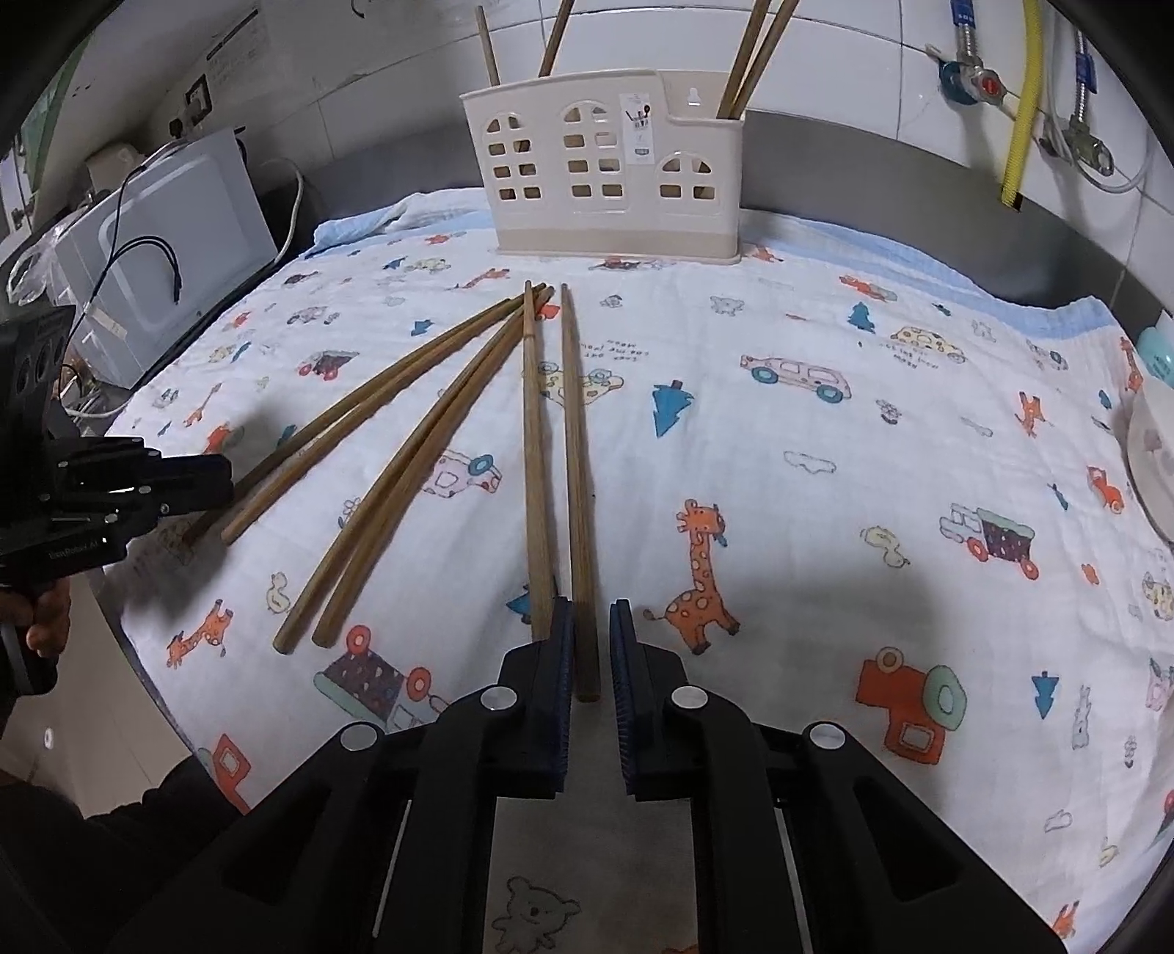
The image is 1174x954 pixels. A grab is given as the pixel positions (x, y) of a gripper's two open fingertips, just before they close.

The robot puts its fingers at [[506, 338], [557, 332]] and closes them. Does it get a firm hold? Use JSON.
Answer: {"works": true}

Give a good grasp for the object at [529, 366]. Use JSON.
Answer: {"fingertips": [[492, 339], [572, 334]]}

